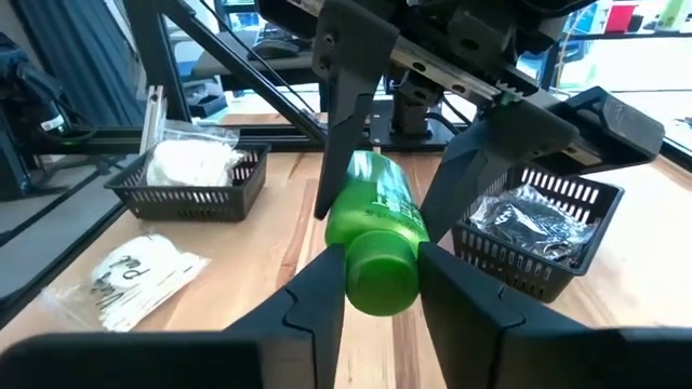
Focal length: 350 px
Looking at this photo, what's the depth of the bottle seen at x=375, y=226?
113 millimetres
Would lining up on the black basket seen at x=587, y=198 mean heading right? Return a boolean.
True
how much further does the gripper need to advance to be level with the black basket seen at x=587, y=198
233 millimetres
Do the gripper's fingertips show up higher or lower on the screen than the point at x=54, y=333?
Higher
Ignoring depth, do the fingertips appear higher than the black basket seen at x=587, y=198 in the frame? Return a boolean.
False
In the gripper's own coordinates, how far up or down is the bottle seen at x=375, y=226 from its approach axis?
6 millimetres up
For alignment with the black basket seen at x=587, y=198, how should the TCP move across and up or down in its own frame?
225 millimetres right and 71 millimetres down
